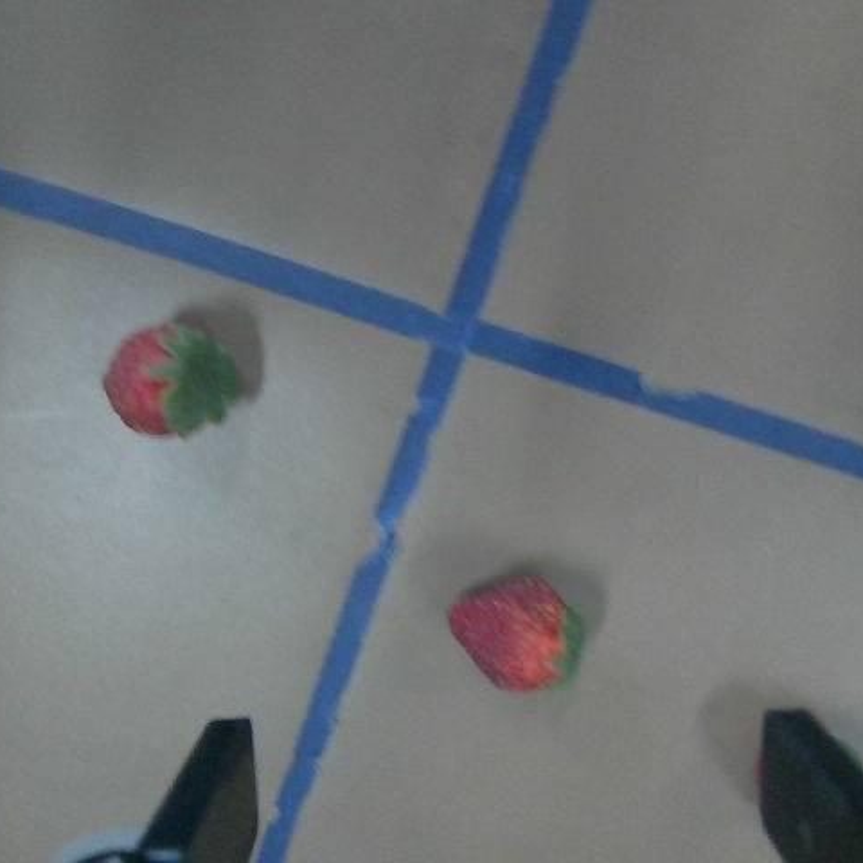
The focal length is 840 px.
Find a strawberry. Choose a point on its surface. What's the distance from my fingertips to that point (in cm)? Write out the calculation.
Where the fingertips would meet: at (503, 735), depth ≈ 16.0 cm
Strawberry: at (171, 378), depth ≈ 20.9 cm
Ahead = object depth - fingertip depth = 20.9 - 16.0 = 4.9 cm
Right of the fingertips ≈ -7.9 cm
Down from the fingertips ≈ -7.2 cm
Total distance = √(ahead² + right² + down²) = √(4.9² + (-7.9)² + (-7.2)²) = 11.8 cm
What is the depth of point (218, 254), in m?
0.228
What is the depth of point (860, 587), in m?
0.250
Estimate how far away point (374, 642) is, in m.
0.259
